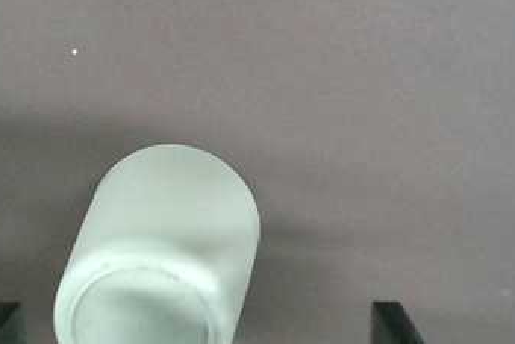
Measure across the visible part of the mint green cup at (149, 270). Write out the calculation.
Real size ≈ 5.6 cm
Endpoints: (75, 244), (243, 305)
Size in the image = √((243 - 75)² + (305 - 244)²) = 179 px
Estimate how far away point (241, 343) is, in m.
0.273
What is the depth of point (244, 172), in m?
0.258
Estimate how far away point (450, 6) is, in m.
0.243
